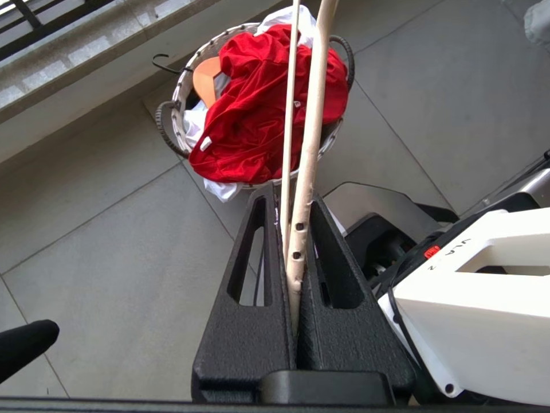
Compared with the laundry basket @ <179, 100>, is point <502, 127> closer to the camera? Write 1 for yes and 0 for no.
0

Roughly how far is the laundry basket @ <179, 100> from point <459, 137> in the actual scene? No need to be exact. Say it as you would aloud.
eighty-eight centimetres

Which has the larger depth value, point <459, 137> or point <124, 378>?
point <459, 137>

Between point <349, 216> and point <465, 201>, how much farther out is the latter? No need to be exact. Say it as you would aloud.
thirty centimetres

Tell me how far into the scene point <131, 263> sits, measured from the camera. No need to be exact. Say it as you would aloud.
one hundred six centimetres

Estimate the distance between the camera and point <395, 53>. No need to be exact. Say it as you would aloud.
one hundred twenty-three centimetres

